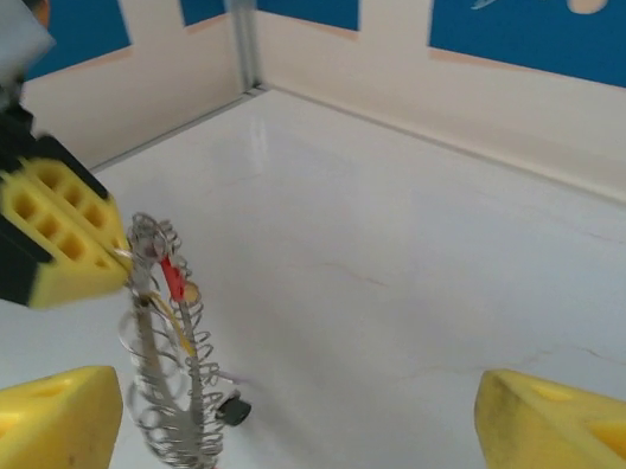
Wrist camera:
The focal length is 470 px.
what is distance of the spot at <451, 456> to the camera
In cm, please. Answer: around 36.1 cm
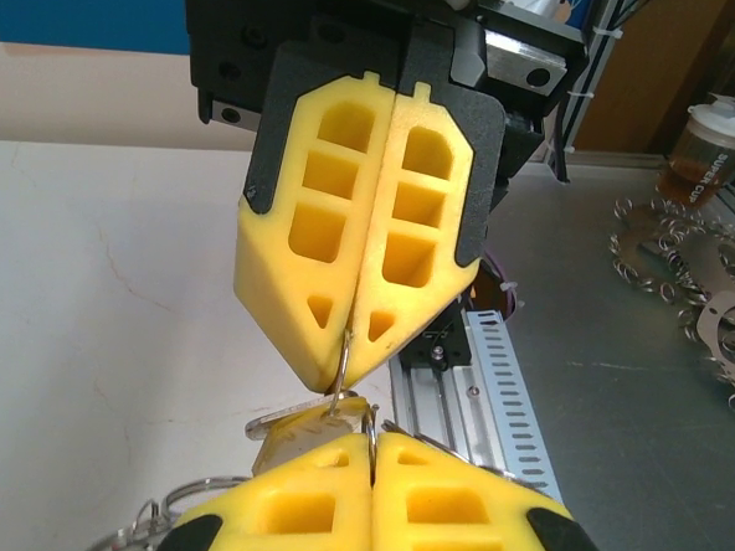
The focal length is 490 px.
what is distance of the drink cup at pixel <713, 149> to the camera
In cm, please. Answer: around 65.9 cm
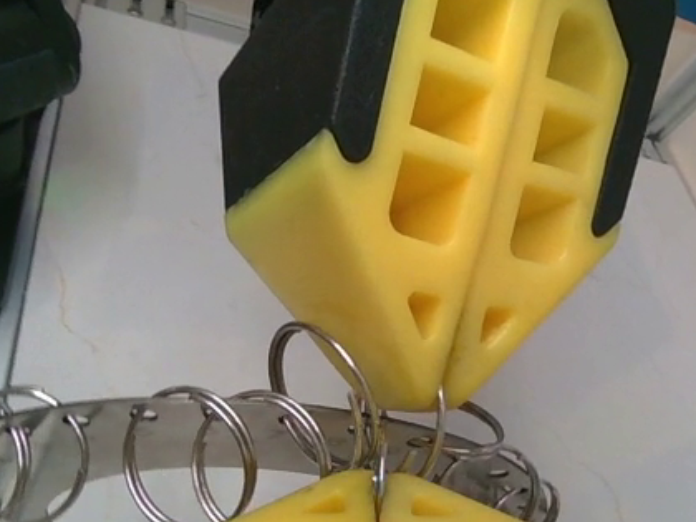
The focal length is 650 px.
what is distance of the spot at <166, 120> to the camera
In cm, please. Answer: around 51.6 cm
